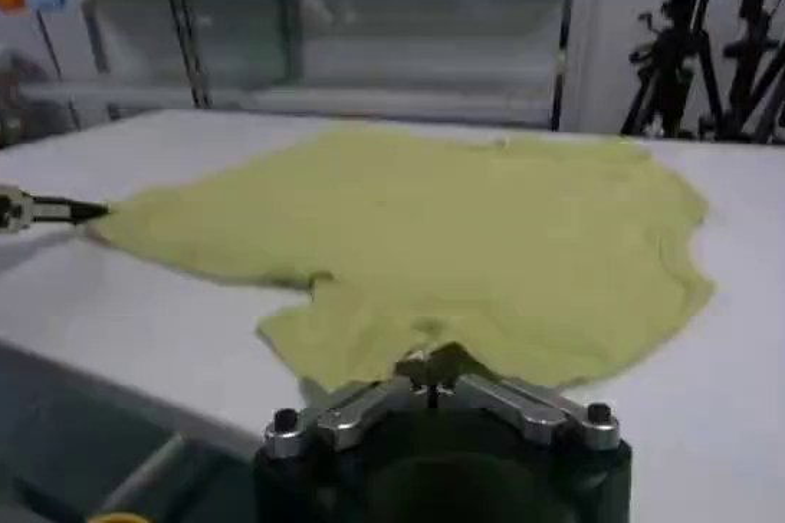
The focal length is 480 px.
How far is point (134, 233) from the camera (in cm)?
42.4
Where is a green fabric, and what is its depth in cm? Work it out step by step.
Location: (501, 246)
Opposite edges: (155, 261), (687, 251)
Size in pixels = √((687 - 155)² + (261 - 251)²) = 532 px
Real size ≈ 41.0 cm
Depth = focal length × real size / size in pixels = 480 × 41.0 / 532 = 37.0 cm
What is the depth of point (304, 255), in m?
0.371
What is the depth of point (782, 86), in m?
1.040
